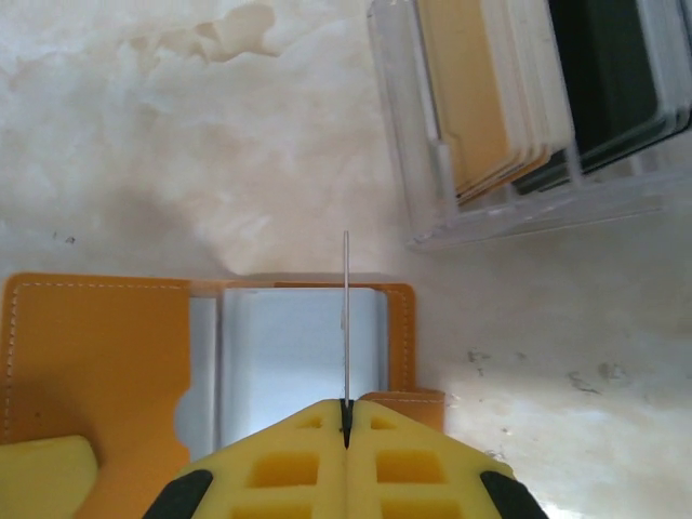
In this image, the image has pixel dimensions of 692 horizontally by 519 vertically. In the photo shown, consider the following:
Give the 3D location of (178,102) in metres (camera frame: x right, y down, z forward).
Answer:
(-0.079, -0.077, 0.200)

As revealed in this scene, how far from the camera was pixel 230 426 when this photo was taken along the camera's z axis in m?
0.176

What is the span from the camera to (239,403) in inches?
6.99

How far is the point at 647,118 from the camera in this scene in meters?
0.095

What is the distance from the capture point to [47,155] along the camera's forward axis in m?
0.216

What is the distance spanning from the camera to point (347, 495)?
58 millimetres

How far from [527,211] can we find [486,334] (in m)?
0.049

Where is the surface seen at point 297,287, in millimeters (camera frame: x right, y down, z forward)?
(-20, 10, 181)

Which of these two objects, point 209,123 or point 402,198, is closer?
point 402,198

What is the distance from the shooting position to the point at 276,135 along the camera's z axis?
0.188 meters

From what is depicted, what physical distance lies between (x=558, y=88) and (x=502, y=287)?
0.076m

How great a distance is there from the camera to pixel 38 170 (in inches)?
8.52

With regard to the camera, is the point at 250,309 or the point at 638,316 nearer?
the point at 638,316

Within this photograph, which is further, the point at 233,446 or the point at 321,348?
the point at 321,348

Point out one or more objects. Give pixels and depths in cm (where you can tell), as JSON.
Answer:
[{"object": "clear box", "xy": [519, 107]}, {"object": "pocket", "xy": [292, 357], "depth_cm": 17.4}]

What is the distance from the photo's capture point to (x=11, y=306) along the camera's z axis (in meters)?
0.125

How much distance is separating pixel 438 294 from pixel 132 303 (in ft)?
0.366

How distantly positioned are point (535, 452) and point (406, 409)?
2.03 inches
